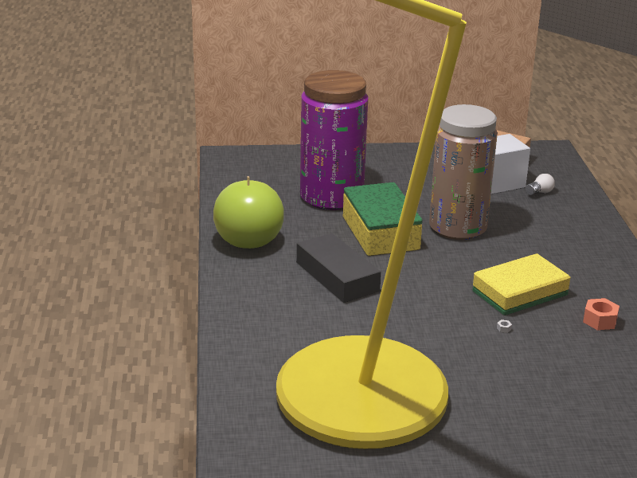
Query: Am I right that the spot at pixel <558, 24> is closer to the camera than the box near <338, 268>, or not?
Result: no
Query: The nut near <504, 326> is how far from the camera? A rough figure will do. Don't use digits.
Result: one hundred thirteen centimetres
Query: Camera distance of the sponge near <377, 217>? A rough figure will do. Don't use digits.
Result: one hundred twenty-five centimetres
